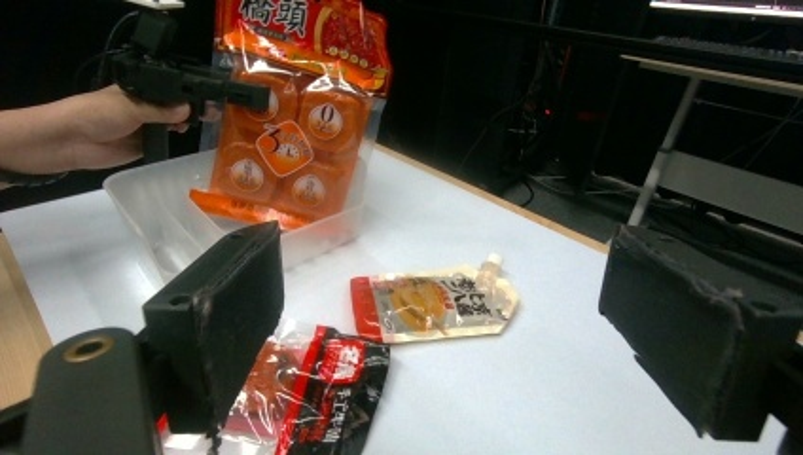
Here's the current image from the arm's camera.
> Roughly how long would you say the packet seen at (427, 306) is? Answer in a sentence.
I'd guess 164 mm.
> Give me the depth of the packet seen at (427, 306). Tell me briefly.
379 mm, roughly.
